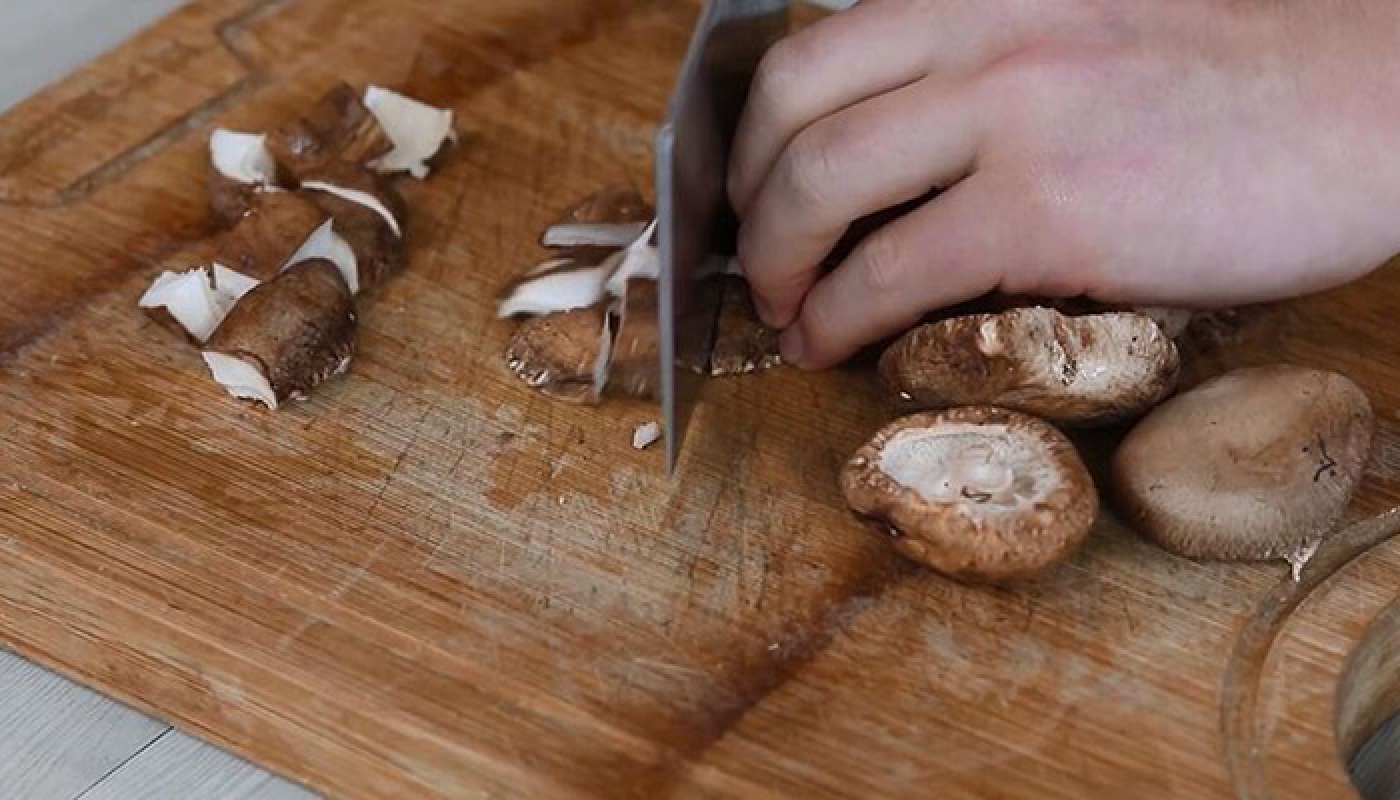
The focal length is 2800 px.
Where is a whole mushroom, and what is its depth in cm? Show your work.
Location: (1247, 463)
Edge pixels: (1119, 503), (1373, 423)
Apparent span = sqrt((1373 - 1119)**2 + (503 - 423)**2) = 266 px
Real span ~ 4.7 cm
Depth = focal length * real span / apparent span = 2800 * 4.7 / 266 = 49.5 cm
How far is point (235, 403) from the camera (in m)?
0.53
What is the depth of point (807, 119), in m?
0.52
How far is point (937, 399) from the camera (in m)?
0.51
